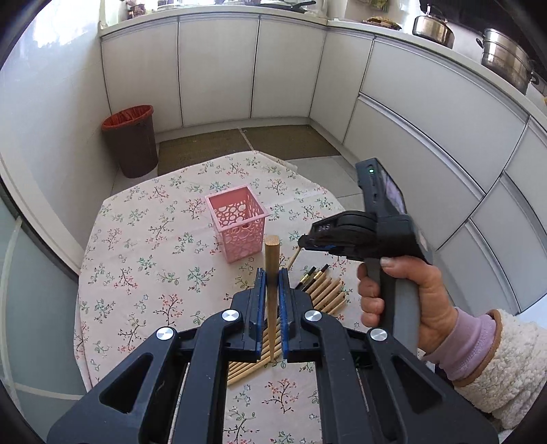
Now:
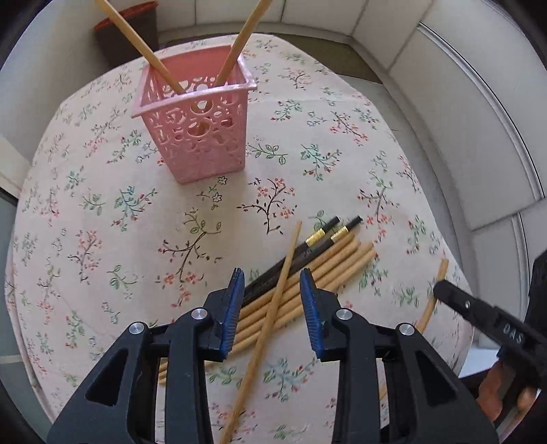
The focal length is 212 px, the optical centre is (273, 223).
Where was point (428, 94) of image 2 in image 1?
[376, 154]
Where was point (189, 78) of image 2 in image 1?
[226, 205]
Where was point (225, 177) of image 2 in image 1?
[252, 257]
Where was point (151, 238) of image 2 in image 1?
[218, 293]
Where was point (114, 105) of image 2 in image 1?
[161, 213]
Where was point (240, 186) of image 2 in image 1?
[261, 261]
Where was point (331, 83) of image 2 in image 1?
[299, 184]
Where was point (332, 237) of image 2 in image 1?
[314, 277]
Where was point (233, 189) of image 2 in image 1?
[257, 262]
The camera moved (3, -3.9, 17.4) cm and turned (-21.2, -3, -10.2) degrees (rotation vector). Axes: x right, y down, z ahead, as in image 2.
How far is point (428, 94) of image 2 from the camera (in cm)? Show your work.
Match in image 1: (376, 154)
Lens distortion: too large to triangulate
Depth by eye: about 49.6 cm
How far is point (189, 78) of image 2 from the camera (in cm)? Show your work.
Match in image 1: (226, 205)
Lens distortion: too large to triangulate
Depth by eye: about 13.9 cm
